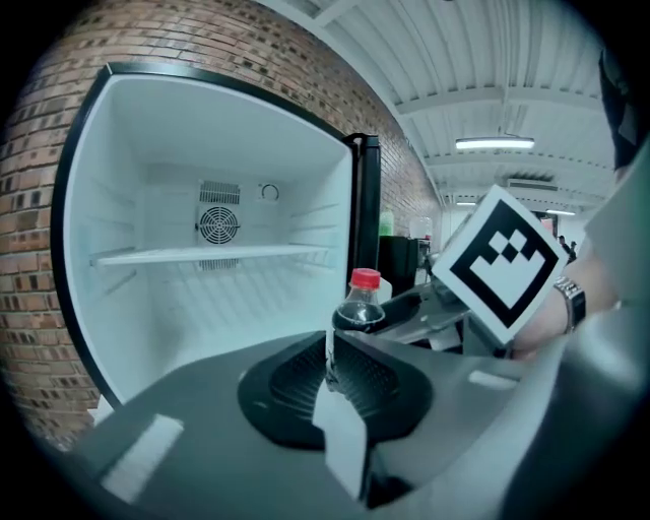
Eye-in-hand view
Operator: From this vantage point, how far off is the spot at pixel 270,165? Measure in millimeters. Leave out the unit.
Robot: 292
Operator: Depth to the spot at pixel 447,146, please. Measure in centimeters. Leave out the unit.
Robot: 209.0
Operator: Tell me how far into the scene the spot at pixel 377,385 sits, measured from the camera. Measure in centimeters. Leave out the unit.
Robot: 6.4
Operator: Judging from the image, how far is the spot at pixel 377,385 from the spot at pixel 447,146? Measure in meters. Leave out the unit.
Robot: 3.688
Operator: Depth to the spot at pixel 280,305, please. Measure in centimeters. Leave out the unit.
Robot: 42.4
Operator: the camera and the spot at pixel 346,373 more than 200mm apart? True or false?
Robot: false
